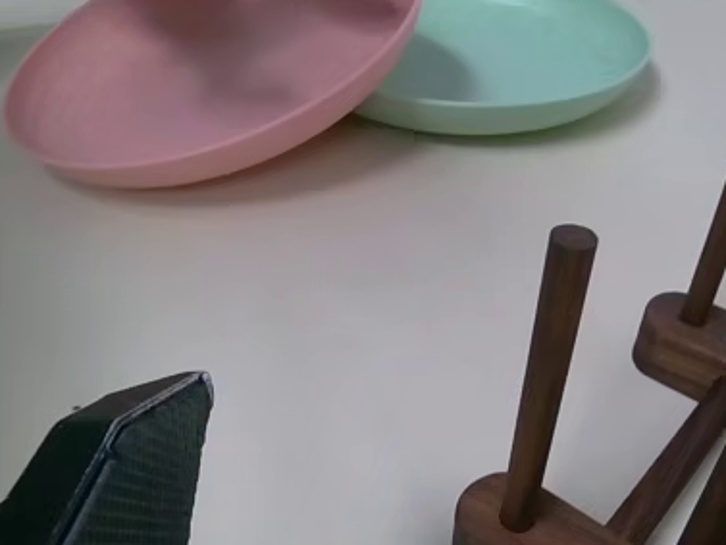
[request] Please compute the straight-line distance between pixel [18, 79] and pixel [110, 79].
A. 7.7 inches
B. 3.7 inches
C. 16.2 inches
D. 1.8 inches
[reply] D
[request] Quick one: depth of pixel [455, 532]?
A. 4.6 inches
B. 6.8 inches
C. 3.1 inches
D. 2.1 inches
[reply] B
[request] Which has the larger distance to the camera, pixel [260, 89] or pixel [574, 285]?
A. pixel [574, 285]
B. pixel [260, 89]
[reply] B
[request] Tell me how far it is between pixel [260, 89] and pixel [501, 116].
A. 4.4 inches
B. 2.2 inches
C. 8.8 inches
[reply] A
